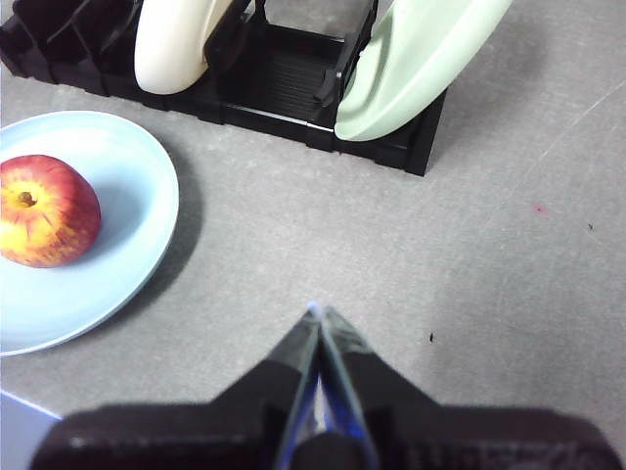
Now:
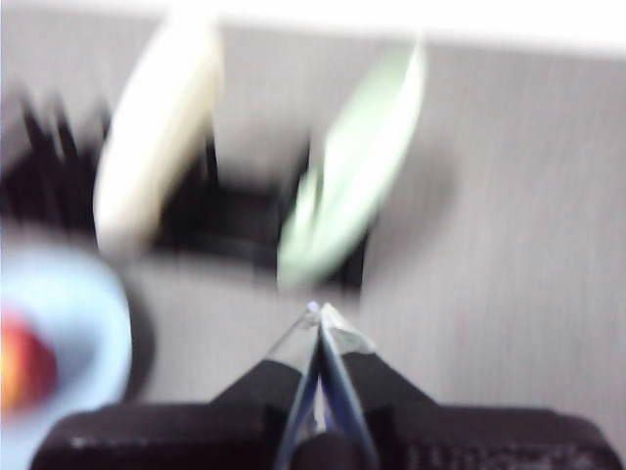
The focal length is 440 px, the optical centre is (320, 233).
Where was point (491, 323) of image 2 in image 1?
[571, 213]
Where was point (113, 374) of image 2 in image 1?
[162, 235]
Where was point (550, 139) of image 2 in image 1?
out of view
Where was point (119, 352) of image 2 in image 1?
[167, 213]
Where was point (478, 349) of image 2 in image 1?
[554, 239]
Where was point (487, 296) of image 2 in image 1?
[570, 183]
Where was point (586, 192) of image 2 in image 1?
out of view
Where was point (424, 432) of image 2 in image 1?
on the gripper
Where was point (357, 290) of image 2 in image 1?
[422, 167]
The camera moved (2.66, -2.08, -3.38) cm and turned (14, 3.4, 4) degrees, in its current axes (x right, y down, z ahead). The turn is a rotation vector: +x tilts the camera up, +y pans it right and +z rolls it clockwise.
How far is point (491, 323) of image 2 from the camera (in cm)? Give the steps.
Same point in image 1: (571, 213)
Lens distortion: small
Without the rotation = (571, 213) rotated by (-14, -3.4, -4) degrees = (542, 304)
Disparity in x = 542 - 491 = 51 px
Pixels from centre = 542 - 320 = 222 px
Depth = (focal length * move right - pixels from centre * move ahead) / disparity = (440 * 2.66 - 222 * (-3.38)) / 51 = (1170.4 - (-750.36)) / 51 = 1920.76 / 51 = 37.7 cm
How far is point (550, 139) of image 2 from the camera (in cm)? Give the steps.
Same point in image 1: out of view, so can't triangulate
Estimated depth ~ 54.0 cm
